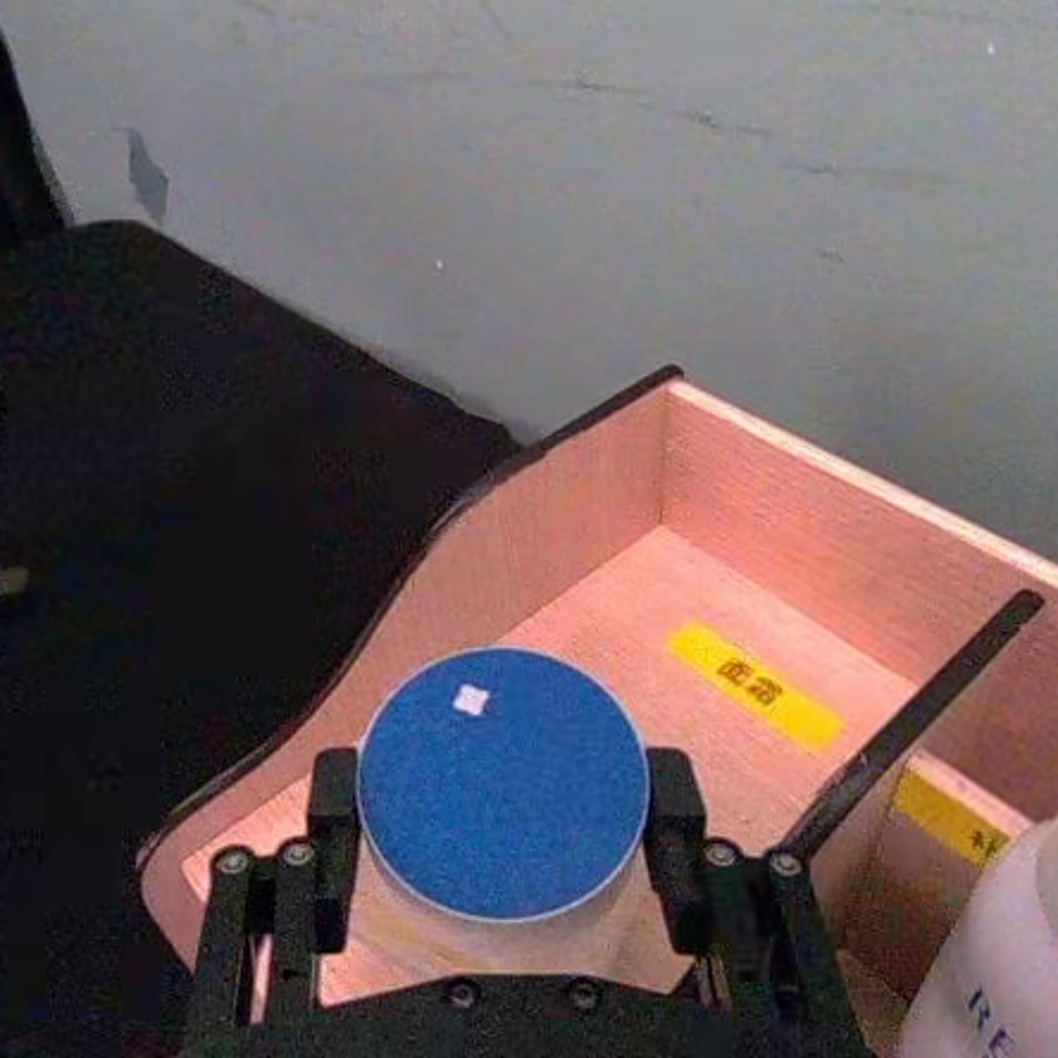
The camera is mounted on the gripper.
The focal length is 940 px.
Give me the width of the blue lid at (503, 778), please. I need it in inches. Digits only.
2
